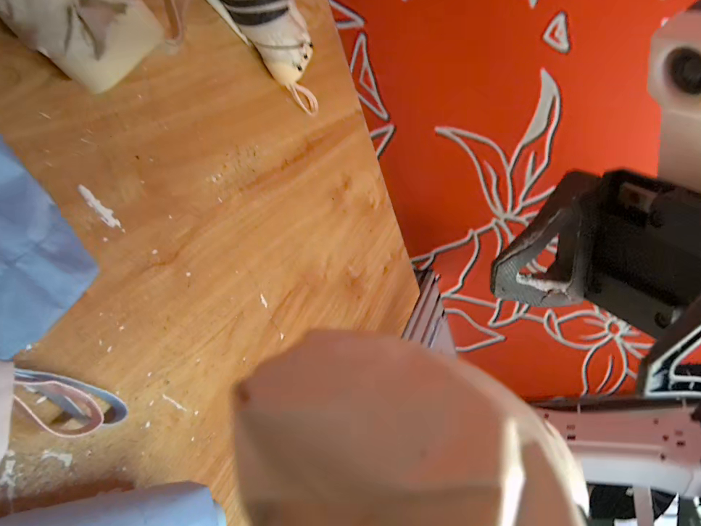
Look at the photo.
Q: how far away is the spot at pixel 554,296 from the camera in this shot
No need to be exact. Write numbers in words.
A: two hundred fifty-five millimetres
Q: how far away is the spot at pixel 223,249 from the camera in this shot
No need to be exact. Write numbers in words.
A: three hundred ninety-three millimetres
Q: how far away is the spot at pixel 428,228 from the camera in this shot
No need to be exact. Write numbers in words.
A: seven hundred sixty-three millimetres
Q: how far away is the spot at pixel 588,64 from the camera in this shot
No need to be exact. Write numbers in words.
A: five hundred sixty-eight millimetres
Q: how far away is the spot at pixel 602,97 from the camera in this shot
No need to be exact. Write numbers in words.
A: five hundred seventy-seven millimetres
